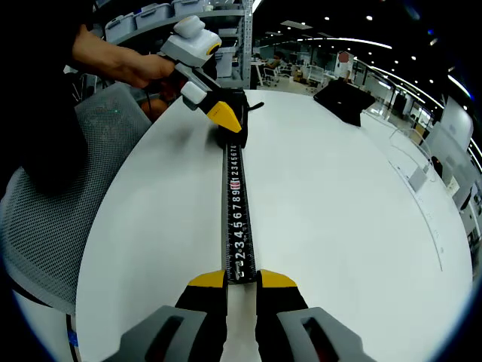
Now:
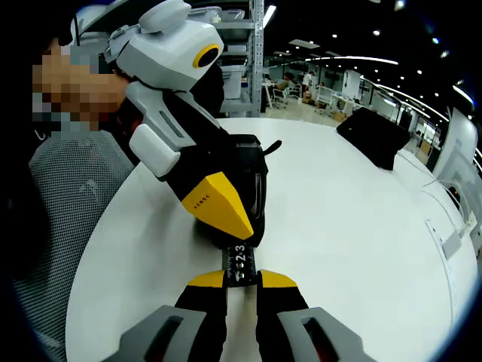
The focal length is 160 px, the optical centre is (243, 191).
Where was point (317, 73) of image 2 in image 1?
[309, 53]
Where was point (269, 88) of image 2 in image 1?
[260, 67]
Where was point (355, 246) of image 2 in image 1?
[313, 154]
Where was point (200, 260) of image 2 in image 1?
[210, 156]
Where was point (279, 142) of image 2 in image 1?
[262, 103]
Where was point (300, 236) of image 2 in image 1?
[272, 145]
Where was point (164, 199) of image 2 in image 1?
[182, 134]
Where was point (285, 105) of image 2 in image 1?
[276, 83]
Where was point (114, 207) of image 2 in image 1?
[142, 144]
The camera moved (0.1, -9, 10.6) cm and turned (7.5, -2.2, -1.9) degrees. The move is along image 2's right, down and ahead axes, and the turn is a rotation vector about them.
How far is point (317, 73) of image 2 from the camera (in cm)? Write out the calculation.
Match in image 1: (309, 53)
Lens distortion: too large to triangulate
Estimated depth ≈ 400.4 cm
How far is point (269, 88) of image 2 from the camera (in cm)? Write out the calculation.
Match in image 1: (260, 67)
Lens distortion: too large to triangulate
Estimated depth ≈ 359.3 cm
